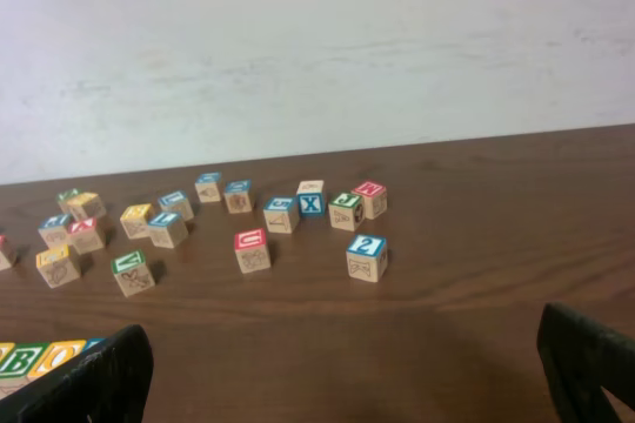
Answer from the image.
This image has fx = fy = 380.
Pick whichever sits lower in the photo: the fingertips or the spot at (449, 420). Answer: The spot at (449, 420)
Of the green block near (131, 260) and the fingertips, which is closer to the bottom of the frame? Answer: The fingertips
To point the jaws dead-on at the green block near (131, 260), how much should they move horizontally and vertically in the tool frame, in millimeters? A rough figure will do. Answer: Left: 201 millimetres; down: 130 millimetres
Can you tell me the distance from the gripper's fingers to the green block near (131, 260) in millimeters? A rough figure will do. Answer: Approximately 344 millimetres
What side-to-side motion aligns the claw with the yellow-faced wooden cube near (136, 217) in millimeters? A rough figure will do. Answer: Left: 234 millimetres
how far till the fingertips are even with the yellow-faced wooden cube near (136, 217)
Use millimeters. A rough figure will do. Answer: Approximately 332 millimetres
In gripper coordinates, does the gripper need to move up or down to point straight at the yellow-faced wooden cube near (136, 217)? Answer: Down
